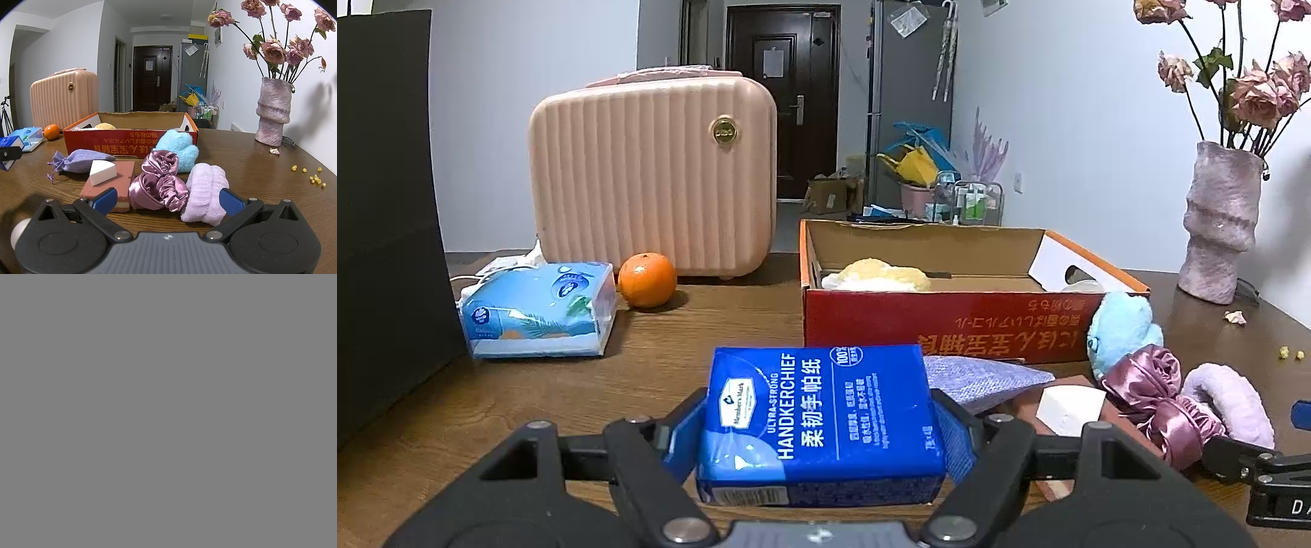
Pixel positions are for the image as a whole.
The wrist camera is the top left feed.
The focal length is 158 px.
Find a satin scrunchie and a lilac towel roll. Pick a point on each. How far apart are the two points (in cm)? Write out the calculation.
Satin scrunchie: at (160, 183), depth ≈ 21.7 cm
Lilac towel roll: at (205, 192), depth ≈ 18.9 cm
Gap across the image ≈ 5.8 cm
Depth gap = 21.7 − 18.9 = 2.8 cm
Straight-line distance = √(gap across the image² + depth gap²) = √(5.8² + 2.8²) = 6.4 cm
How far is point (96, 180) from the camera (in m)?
0.205
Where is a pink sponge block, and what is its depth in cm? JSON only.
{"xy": [114, 179], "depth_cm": 22.4}
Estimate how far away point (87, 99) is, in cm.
50.8
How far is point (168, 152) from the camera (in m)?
0.260
